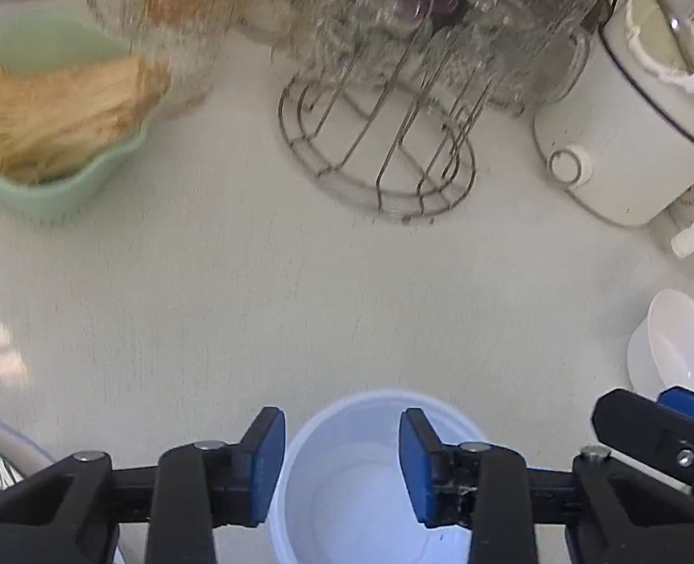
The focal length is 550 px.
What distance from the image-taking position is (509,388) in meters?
0.36

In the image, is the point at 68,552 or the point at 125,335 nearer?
the point at 68,552

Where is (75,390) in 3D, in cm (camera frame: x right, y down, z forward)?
(-14.7, 5.8, 26.7)

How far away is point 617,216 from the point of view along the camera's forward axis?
19.22 inches

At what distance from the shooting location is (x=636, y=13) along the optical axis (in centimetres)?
38.8

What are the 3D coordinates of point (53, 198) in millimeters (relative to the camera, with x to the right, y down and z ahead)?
(-158, -46, 263)

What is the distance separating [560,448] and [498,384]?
0.07 metres

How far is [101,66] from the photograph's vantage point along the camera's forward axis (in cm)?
27.0

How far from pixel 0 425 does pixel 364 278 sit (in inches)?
9.56

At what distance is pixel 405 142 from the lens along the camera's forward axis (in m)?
0.45

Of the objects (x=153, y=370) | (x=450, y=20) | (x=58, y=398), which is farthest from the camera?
(x=450, y=20)

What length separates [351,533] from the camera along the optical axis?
27.9 centimetres

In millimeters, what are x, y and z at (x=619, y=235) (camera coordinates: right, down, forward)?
(273, -48, 501)

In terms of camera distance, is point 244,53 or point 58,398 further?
point 244,53

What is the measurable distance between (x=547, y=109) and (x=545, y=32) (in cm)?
8.2

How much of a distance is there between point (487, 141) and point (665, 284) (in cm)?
23.4

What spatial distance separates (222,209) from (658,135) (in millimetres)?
359

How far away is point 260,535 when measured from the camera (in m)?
0.26

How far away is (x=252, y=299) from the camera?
0.33m

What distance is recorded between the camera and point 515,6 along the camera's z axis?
0.38m

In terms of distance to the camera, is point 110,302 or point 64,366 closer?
point 64,366

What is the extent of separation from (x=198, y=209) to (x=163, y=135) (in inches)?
2.80

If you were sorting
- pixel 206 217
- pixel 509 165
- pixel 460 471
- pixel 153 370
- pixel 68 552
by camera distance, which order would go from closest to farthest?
pixel 68 552 → pixel 460 471 → pixel 153 370 → pixel 206 217 → pixel 509 165
